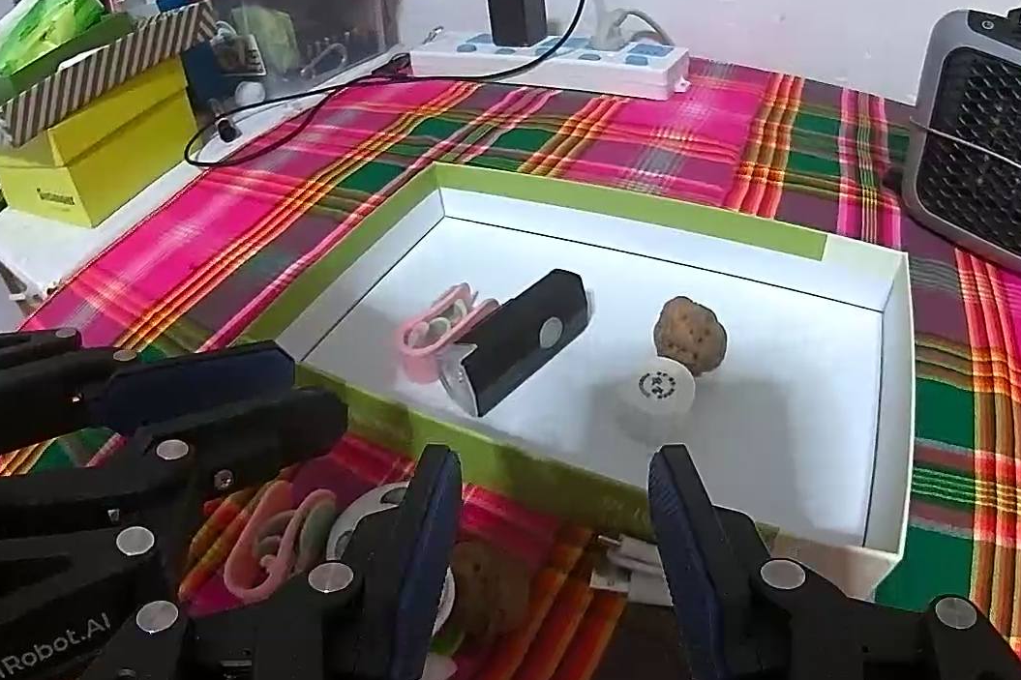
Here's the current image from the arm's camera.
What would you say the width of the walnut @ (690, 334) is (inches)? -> Around 1.1 inches.
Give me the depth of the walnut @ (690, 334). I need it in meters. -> Around 0.216 meters.
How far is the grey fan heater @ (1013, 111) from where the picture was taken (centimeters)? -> Around 22.2 centimeters.
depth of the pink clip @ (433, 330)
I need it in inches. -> Around 9.6 inches.
